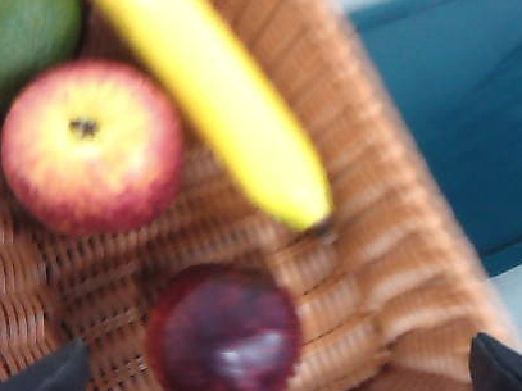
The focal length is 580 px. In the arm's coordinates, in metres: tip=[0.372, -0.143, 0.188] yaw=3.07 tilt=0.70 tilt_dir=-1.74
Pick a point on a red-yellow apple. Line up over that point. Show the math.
Red-yellow apple: pixel (94, 144)
Where the gripper would land: (262, 380)
Offset right in the image ~ -0.064 m
Offset up in the image ~ 0.084 m
Image right, in the arm's axes = (cos(yaw), sin(yaw)) = (cos(3.07), sin(3.07)) = (-0.997, 0.072)
Image up, in the arm's axes = (-sin(yaw), cos(yaw)) = (-0.072, -0.997)
Move = offset right * image right + offset up * image up = -0.064 * (-0.997, 0.072) + 0.084 * (-0.072, -0.997) = (0.058, -0.088) m
Target = tip + move = (0.372, -0.143) + (0.058, -0.088) = (0.430, -0.231) m
Distance to move = sqrt(0.058**2 + (-0.088)**2) = 0.105 m
Lined up before moving (within 0.02 m)? 0.105 >= 0.02, so no
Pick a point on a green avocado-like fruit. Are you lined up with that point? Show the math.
Green avocado-like fruit: pixel (0, 27)
Where the gripper would land: (262, 380)
Offset right in the image ~ -0.109 m
Offset up in the image ~ 0.140 m
Image right, in the arm's axes = (cos(yaw), sin(yaw)) = (cos(3.07), sin(3.07)) = (-0.997, 0.072)
Image up, in the arm's axes = (-sin(yaw), cos(yaw)) = (-0.072, -0.997)
Move = offset right * image right + offset up * image up = -0.109 * (-0.997, 0.072) + 0.140 * (-0.072, -0.997) = (0.099, -0.147) m
Target = tip + move = (0.372, -0.143) + (0.099, -0.147) = (0.471, -0.290) m
Distance to move = sqrt(0.099**2 + (-0.147)**2) = 0.177 m
Lined up (within 0.02 m)? 0.177 >= 0.02, so no
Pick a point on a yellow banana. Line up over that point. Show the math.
Yellow banana: pixel (184, 59)
Where the gripper would land: (262, 380)
Offset right in the image ~ -0.036 m
Offset up in the image ~ 0.137 m
Image right, in the arm's axes = (cos(yaw), sin(yaw)) = (cos(3.07), sin(3.07)) = (-0.997, 0.072)
Image up, in the arm's axes = (-sin(yaw), cos(yaw)) = (-0.072, -0.997)
Move = offset right * image right + offset up * image up = -0.036 * (-0.997, 0.072) + 0.137 * (-0.072, -0.997) = (0.026, -0.139) m
Target = tip + move = (0.372, -0.143) + (0.026, -0.139) = (0.398, -0.282) m
Distance to move = sqrt(0.026**2 + (-0.139)**2) = 0.141 m
Lined up before moving (within 0.02 m)? 0.141 >= 0.02, so no
